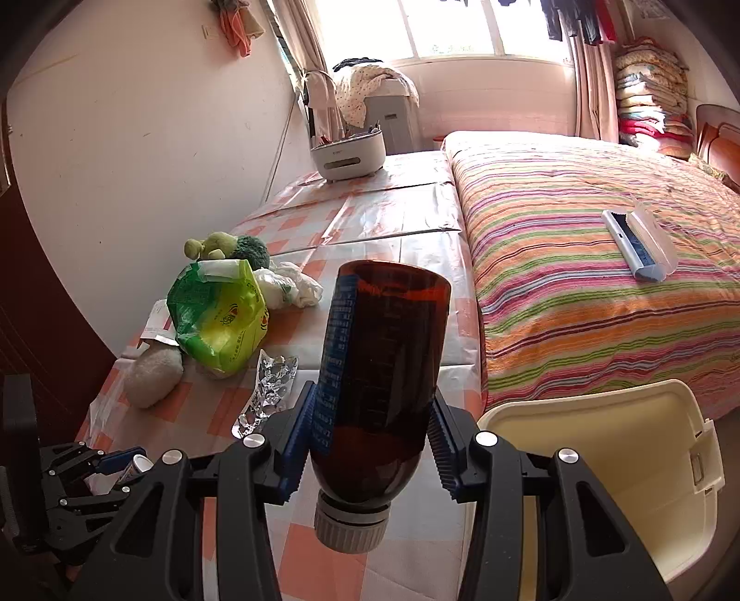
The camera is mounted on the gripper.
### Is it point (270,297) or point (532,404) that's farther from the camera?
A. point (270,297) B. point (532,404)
A

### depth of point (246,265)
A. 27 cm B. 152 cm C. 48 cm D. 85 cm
A

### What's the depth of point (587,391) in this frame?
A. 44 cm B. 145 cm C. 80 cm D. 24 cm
D

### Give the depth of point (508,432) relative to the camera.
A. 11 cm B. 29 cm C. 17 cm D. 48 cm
C

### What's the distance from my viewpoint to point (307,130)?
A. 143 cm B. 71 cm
A

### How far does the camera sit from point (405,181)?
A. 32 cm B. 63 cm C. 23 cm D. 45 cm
B

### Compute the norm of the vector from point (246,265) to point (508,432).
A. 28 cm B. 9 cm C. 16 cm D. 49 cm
A

